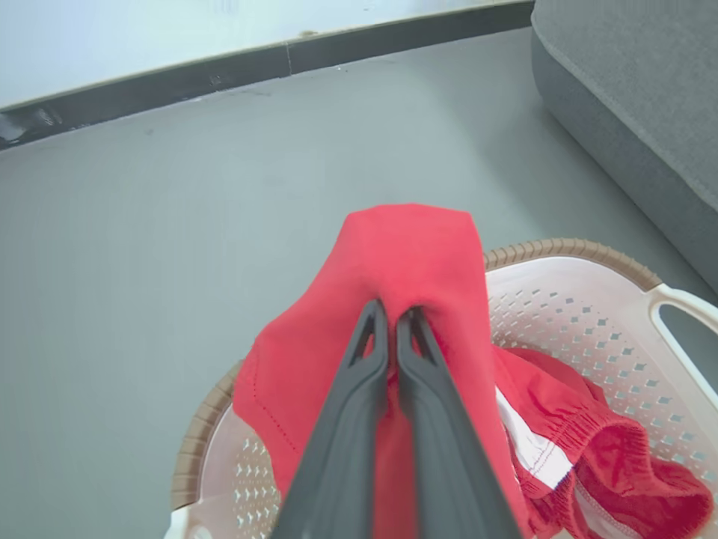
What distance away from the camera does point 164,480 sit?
314mm

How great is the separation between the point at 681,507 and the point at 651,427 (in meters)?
0.049

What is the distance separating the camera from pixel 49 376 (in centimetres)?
35.8

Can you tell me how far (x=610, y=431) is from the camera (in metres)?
0.194

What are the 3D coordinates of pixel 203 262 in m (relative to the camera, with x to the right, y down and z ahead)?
(-0.169, -0.007, 0.418)

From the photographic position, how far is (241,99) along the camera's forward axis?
0.547 meters

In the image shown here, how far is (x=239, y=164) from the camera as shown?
1.598ft

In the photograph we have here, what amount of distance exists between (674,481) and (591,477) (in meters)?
0.047

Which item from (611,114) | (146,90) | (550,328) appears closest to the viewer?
(550,328)

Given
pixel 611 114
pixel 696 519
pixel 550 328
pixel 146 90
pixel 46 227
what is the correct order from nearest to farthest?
pixel 696 519
pixel 550 328
pixel 611 114
pixel 46 227
pixel 146 90

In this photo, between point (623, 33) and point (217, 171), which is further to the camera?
point (217, 171)

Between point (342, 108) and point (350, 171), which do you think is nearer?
point (350, 171)

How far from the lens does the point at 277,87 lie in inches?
22.08

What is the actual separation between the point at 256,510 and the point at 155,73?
536 millimetres

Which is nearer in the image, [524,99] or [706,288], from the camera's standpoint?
[706,288]

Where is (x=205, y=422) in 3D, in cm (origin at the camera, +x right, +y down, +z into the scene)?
(-8.1, 8.1, 19.5)

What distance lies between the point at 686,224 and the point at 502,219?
7.44 inches

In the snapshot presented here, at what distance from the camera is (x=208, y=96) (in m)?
0.550

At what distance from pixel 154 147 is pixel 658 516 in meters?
0.630

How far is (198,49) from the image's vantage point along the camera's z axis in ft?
1.666

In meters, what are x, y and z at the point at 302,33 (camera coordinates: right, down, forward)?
(-0.080, -0.338, 0.538)

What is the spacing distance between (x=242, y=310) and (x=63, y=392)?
0.176 m

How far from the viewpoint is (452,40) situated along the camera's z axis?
62.6 cm
